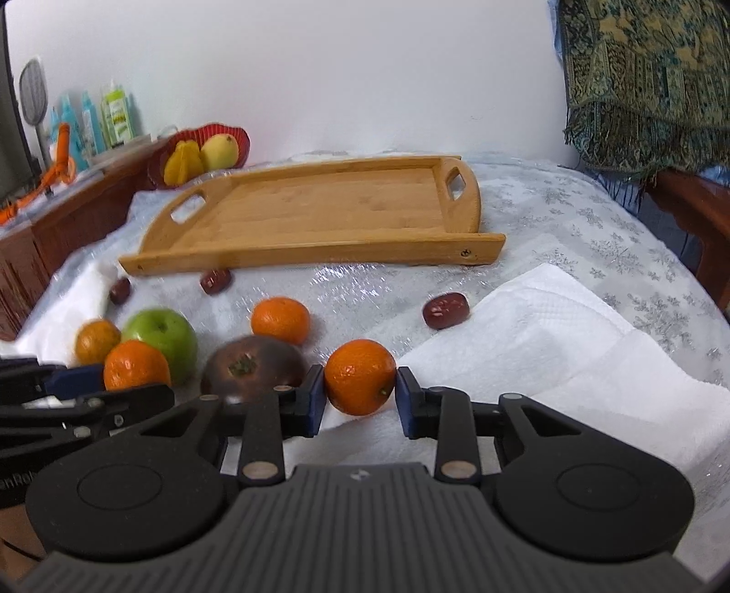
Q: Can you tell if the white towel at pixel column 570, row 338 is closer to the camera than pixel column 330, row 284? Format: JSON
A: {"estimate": true}
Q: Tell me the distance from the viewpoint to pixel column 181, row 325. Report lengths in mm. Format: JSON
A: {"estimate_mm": 200}
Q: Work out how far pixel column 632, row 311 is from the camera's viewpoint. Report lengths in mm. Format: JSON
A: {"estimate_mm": 208}
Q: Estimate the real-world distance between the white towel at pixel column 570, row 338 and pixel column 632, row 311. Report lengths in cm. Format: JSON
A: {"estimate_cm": 8.7}
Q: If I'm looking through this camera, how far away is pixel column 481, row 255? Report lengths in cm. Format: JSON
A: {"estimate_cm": 25.5}
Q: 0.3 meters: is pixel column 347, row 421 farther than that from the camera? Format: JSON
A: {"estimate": false}
